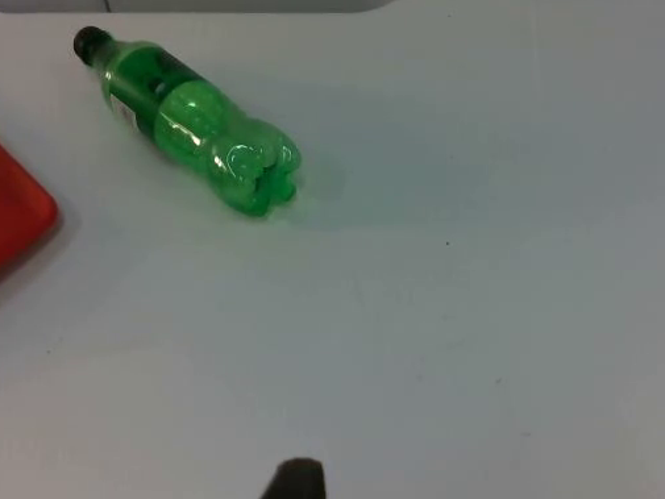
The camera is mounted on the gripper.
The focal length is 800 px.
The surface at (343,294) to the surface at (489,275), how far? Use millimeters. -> Approx. 94 mm
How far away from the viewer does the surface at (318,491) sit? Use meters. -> Approx. 0.102 m
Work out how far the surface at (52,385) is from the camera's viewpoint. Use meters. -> Approx. 0.477 m
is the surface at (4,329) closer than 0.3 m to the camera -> No
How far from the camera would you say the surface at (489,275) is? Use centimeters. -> Approx. 50.9 cm
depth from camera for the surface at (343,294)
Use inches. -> Approx. 20.0 in
